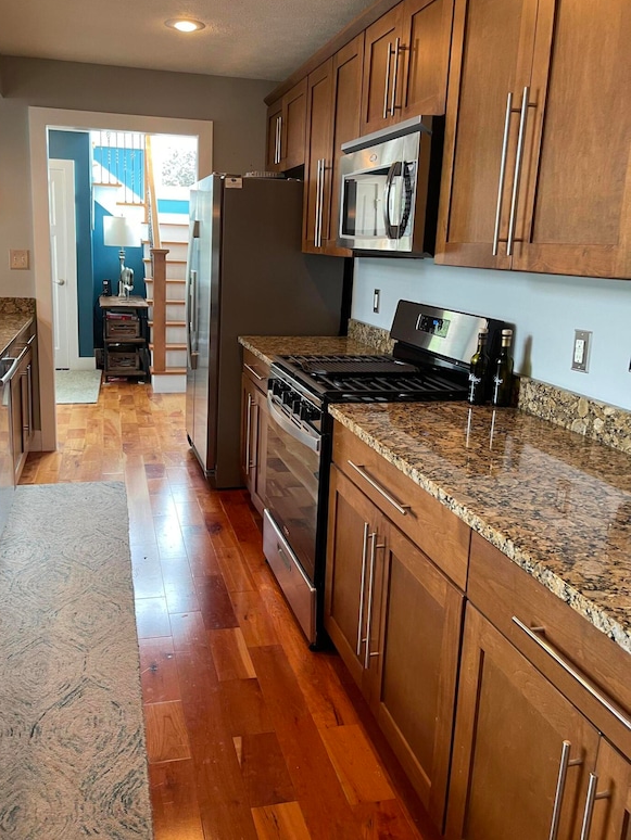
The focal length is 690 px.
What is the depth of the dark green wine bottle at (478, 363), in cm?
226.2
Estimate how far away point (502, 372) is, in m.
2.20
